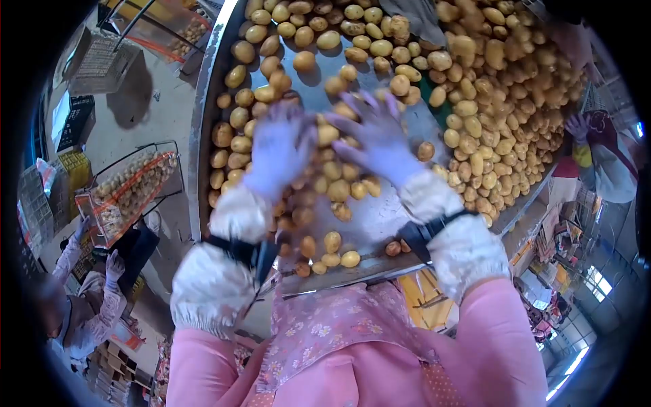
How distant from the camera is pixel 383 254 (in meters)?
0.561

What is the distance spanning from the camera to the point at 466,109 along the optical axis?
1.085 ft

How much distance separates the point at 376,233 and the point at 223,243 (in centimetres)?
37.0

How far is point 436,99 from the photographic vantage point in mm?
349

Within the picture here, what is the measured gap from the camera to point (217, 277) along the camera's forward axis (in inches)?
8.87

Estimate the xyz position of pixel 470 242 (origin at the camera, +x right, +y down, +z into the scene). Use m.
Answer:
(0.196, 0.039, 0.255)

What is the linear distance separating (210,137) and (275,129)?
0.146 m

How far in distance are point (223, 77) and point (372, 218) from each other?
448 mm

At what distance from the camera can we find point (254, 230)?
0.902 feet

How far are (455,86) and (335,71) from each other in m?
0.261

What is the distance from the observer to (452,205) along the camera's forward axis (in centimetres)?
28.9

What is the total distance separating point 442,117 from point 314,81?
29.6 centimetres

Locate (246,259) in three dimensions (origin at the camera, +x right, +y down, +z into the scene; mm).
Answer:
(-125, 62, 272)

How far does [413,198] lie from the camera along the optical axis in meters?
0.311

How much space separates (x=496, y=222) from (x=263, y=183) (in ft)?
2.222

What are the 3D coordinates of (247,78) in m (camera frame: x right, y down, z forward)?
(-0.169, -0.264, 0.310)

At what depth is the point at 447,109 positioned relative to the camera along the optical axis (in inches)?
15.17

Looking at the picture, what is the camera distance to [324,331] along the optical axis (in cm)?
22.7
